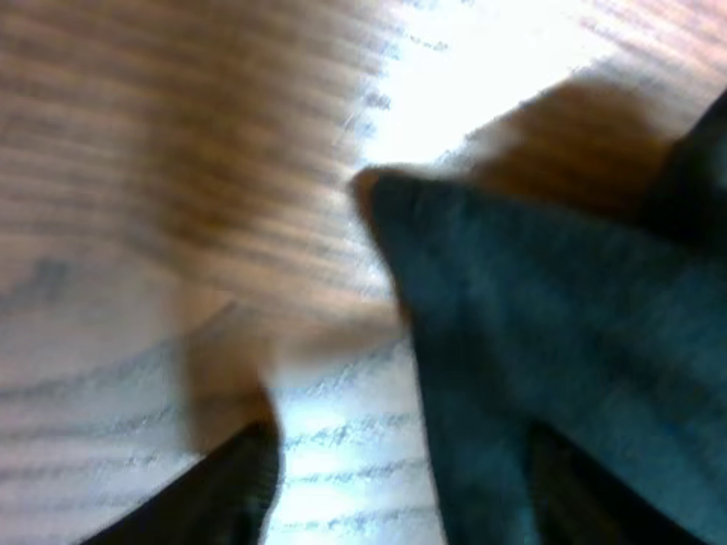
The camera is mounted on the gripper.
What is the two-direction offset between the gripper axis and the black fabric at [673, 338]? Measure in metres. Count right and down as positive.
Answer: [0.052, -0.020]
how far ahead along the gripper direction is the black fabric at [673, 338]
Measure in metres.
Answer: 0.008
